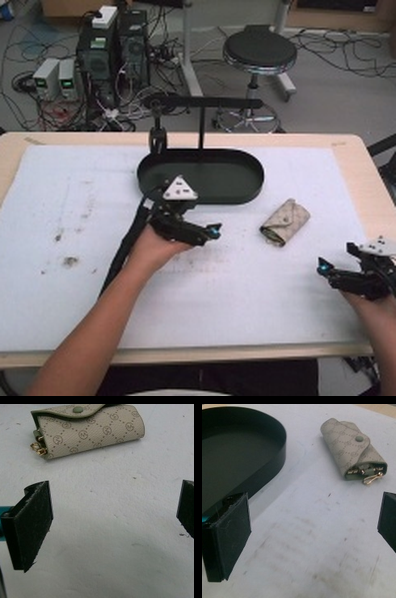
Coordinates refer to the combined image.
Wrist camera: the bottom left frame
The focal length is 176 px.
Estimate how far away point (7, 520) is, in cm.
6.5
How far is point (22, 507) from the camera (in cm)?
7.3
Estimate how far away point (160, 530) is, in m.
0.127
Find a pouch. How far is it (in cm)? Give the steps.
Pixel: (91, 430)
Endpoints: (34, 436), (140, 417)
Span in the image = √((140 - 34)² + (436 - 417)²) = 108 px
Physical span ≈ 10.7 cm
Depth = focal length × physical span / span in the image = 176 × 10.7 / 108 = 17.4 cm
